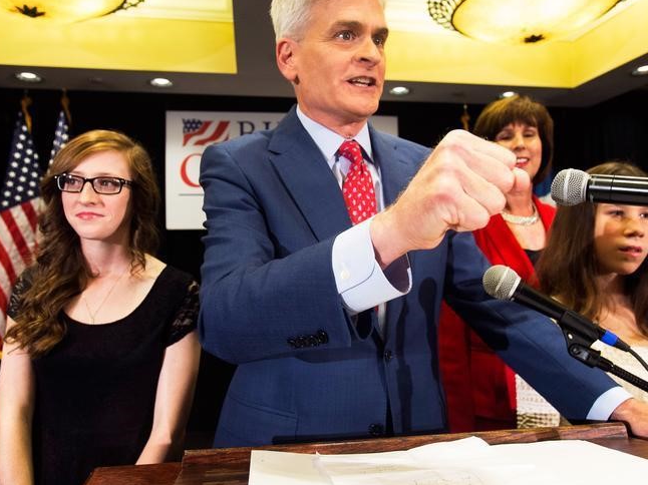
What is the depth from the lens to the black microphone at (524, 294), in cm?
81.5
